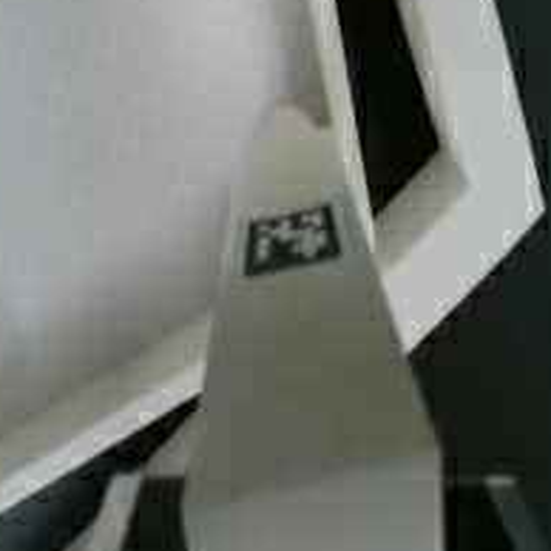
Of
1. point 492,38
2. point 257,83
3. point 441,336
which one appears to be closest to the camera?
point 492,38

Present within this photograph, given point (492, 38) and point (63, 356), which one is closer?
point (492, 38)

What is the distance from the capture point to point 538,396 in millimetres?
199

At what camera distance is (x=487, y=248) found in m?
0.154

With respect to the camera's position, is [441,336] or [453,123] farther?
[441,336]

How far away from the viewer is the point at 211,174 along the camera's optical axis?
0.159 m

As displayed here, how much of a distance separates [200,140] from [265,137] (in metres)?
0.027

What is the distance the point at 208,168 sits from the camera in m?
0.160

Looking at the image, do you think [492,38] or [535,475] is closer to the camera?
[492,38]

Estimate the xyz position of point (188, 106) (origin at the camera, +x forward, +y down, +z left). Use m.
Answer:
(0.169, -0.036, 0.033)

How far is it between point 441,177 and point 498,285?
0.158 feet

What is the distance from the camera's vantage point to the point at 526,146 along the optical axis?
146mm

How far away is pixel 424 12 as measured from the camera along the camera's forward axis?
5.40 inches

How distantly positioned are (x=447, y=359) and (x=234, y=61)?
115 mm

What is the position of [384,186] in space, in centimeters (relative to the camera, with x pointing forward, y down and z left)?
(17.6, -2.0, -4.3)

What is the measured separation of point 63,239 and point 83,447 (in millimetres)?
50

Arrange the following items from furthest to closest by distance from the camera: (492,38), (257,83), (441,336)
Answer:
(441,336), (257,83), (492,38)

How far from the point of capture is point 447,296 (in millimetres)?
158

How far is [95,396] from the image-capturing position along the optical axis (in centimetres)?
16.9

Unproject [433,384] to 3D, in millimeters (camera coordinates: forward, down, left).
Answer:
(198, 27, -70)

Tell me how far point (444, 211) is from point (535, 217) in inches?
1.21

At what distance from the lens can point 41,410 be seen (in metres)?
0.185

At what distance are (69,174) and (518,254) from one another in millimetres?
181
